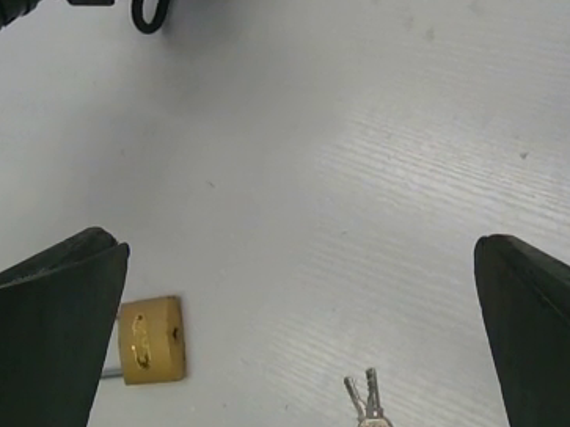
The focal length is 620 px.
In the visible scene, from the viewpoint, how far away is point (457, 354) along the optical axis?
0.345 meters

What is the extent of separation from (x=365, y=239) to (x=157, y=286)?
162 mm

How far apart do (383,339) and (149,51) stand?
28.1 centimetres

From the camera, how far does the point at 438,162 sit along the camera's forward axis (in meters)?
0.358

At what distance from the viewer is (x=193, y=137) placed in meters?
0.448

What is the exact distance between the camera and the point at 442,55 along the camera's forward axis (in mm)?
362

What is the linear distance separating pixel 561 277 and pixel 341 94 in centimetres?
30.1

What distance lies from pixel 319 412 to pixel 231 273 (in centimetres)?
10.5

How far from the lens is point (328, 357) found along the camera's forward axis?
0.382m

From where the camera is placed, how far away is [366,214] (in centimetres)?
37.8

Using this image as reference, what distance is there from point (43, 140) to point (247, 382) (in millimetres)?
275

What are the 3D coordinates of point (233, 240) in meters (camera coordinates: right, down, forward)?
(-0.035, 0.018, 0.423)

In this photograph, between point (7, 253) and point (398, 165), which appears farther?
point (7, 253)

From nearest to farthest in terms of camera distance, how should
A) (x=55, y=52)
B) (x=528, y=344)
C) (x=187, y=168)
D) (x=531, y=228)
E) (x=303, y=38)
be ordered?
(x=528, y=344) < (x=531, y=228) < (x=303, y=38) < (x=187, y=168) < (x=55, y=52)

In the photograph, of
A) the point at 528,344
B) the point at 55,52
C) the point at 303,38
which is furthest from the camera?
the point at 55,52

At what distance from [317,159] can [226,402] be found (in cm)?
16.9

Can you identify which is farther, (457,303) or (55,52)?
(55,52)

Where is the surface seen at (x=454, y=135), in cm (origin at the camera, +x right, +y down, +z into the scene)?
(9.9, -4.6, 35.5)

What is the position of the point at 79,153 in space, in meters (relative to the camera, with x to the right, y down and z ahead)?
(-0.166, -0.049, 0.503)

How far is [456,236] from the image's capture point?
35.0cm

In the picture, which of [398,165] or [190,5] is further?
[190,5]

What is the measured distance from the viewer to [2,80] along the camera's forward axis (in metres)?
0.561

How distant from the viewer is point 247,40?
0.433m
